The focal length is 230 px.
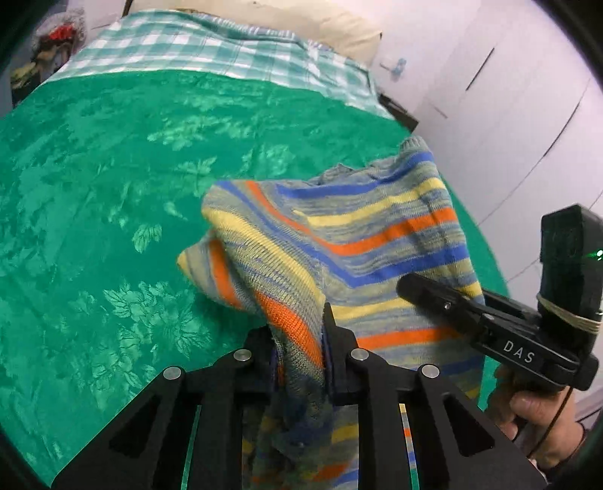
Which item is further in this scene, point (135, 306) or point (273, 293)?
point (135, 306)

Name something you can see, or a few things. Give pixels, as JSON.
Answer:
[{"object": "pillow", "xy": [301, 19]}, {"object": "folded striped knit sweater", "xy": [361, 234]}, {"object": "green bedspread", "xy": [94, 188]}, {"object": "checked sheet", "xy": [196, 49]}]

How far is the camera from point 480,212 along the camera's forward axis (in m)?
1.069

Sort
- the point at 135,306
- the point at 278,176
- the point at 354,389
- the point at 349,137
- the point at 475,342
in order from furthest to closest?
1. the point at 349,137
2. the point at 278,176
3. the point at 135,306
4. the point at 475,342
5. the point at 354,389

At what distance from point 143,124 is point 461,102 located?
5.994ft

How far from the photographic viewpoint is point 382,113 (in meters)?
0.848

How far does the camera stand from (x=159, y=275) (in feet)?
0.642

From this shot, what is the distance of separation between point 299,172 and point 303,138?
130 millimetres

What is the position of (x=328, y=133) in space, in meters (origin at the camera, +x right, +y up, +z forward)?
(0.074, 0.282, 0.506)

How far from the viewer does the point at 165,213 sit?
9.23 inches

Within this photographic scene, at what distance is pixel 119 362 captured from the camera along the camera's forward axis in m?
0.137

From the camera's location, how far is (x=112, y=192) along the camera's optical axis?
0.722 ft

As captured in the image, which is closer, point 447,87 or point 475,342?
point 475,342

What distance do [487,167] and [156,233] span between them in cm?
159.5

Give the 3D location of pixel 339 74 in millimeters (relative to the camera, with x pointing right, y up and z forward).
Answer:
(215, 907, 934)

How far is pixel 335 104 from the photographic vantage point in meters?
0.704

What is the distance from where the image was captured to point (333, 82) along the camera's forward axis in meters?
0.886

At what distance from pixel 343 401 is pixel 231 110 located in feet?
1.773
